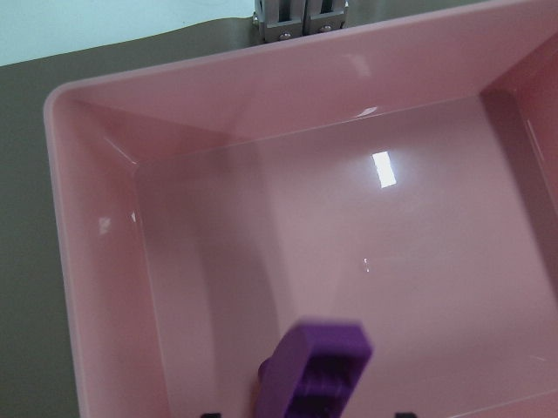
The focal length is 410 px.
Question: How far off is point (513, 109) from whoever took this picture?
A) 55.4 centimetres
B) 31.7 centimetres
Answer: B

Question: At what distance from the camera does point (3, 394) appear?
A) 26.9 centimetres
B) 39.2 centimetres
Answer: A

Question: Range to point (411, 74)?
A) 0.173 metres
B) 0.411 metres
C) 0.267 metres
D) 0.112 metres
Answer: C

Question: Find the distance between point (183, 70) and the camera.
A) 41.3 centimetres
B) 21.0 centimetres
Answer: B

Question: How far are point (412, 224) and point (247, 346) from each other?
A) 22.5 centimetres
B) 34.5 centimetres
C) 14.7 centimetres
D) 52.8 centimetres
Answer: C

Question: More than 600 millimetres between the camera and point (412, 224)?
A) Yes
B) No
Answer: B

